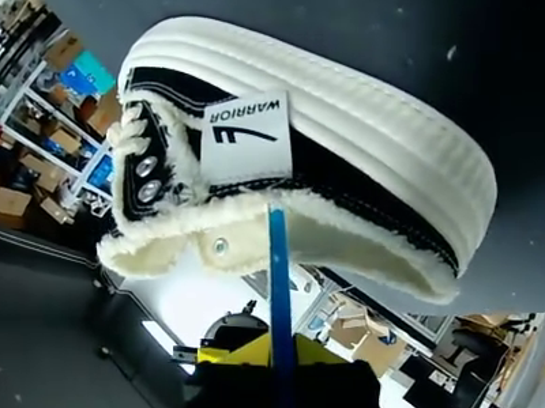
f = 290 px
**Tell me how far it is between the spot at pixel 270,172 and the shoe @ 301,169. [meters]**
0.011 meters.

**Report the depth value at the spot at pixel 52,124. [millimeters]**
2094 millimeters.

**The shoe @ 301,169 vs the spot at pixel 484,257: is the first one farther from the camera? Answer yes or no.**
No.

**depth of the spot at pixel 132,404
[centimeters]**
276.9 centimeters.

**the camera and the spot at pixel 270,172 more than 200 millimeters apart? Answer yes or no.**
No.

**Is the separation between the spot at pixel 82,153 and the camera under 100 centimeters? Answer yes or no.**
No.

